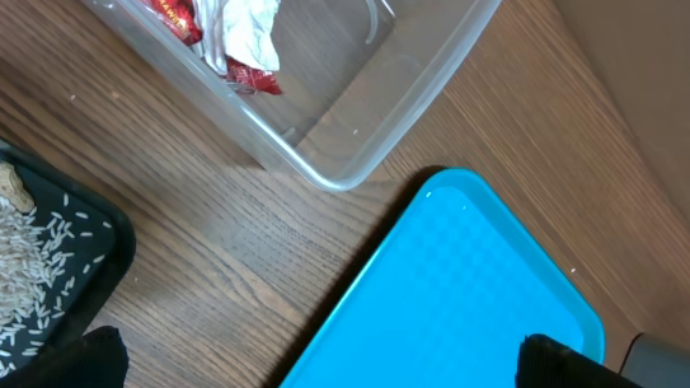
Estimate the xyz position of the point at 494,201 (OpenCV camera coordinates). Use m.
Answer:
(0.127, 0.007, 0.357)

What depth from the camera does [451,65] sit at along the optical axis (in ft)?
0.738

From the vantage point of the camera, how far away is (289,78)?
11.17 inches

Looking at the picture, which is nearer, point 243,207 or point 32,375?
point 32,375

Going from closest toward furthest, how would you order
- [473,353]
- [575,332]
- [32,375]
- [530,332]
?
[32,375], [473,353], [530,332], [575,332]

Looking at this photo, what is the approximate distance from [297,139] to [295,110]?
20 millimetres

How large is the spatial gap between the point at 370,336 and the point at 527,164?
222mm

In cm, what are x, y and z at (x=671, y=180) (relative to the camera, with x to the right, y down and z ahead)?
(38.1, -1.6, 49.9)

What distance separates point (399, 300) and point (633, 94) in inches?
13.23

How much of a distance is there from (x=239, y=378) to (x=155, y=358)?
5.7cm

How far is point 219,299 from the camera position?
264mm

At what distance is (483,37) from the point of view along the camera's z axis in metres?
0.369

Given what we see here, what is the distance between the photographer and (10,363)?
0.671ft

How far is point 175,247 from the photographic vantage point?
9.86 inches

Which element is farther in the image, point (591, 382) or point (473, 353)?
point (473, 353)

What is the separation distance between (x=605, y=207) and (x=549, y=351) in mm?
446

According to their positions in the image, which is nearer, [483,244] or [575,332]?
[483,244]

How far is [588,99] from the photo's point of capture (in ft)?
1.451

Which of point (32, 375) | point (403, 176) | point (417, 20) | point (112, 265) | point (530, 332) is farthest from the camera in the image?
point (530, 332)

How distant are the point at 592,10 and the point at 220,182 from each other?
1.234 ft

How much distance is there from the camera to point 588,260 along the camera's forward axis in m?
0.449

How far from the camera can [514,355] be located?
1.300ft

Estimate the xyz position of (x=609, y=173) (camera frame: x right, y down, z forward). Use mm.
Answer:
(287, -22, 462)
